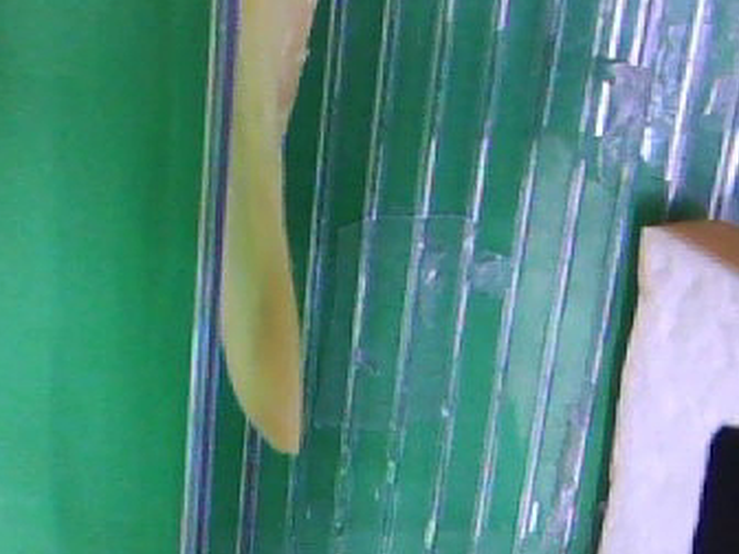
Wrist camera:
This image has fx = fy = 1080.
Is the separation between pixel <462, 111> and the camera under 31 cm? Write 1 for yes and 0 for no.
1
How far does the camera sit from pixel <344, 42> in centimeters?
21.9 cm
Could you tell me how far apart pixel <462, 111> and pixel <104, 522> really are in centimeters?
12.2 cm
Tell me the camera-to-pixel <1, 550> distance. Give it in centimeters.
24.3 cm
